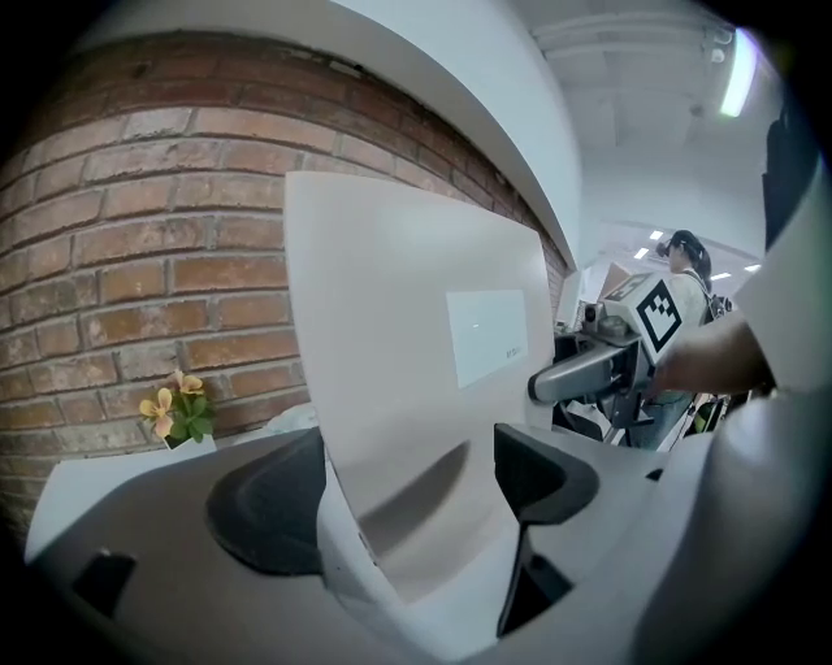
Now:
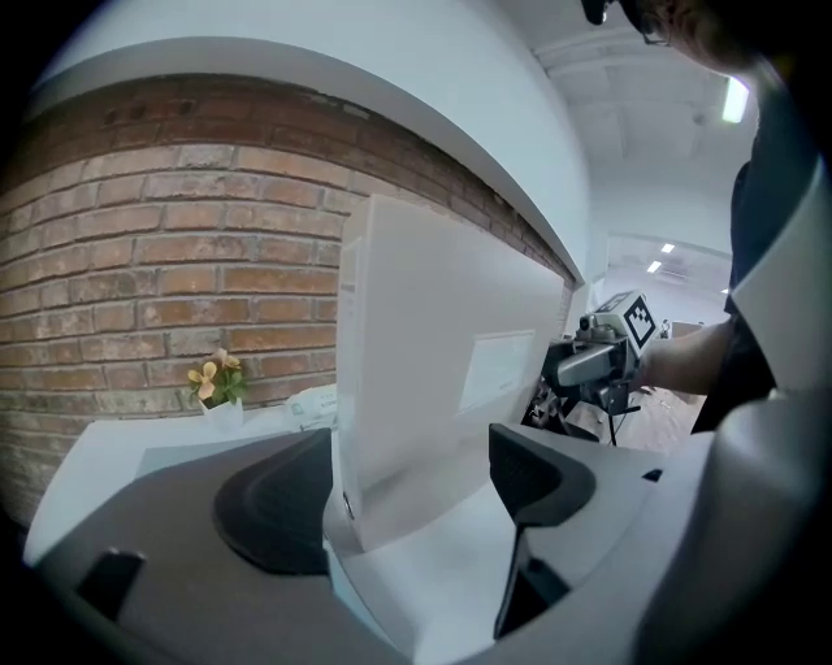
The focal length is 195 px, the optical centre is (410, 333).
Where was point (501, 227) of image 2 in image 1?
[502, 209]
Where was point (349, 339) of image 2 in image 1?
moved
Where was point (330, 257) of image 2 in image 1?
hidden
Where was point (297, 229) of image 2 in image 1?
[266, 203]
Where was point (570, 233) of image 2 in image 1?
[566, 218]
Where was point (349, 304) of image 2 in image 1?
moved
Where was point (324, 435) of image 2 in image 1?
on the gripper
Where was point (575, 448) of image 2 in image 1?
on the gripper
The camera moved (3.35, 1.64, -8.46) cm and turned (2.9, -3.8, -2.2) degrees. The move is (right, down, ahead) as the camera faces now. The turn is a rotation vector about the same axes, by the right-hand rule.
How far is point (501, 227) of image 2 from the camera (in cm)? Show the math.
In image 1: (502, 209)
Lens distortion: too large to triangulate
Estimated depth ≈ 72.9 cm
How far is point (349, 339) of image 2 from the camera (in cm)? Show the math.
In image 1: it moved, so can't triangulate
Estimated depth ≈ 9.1 cm
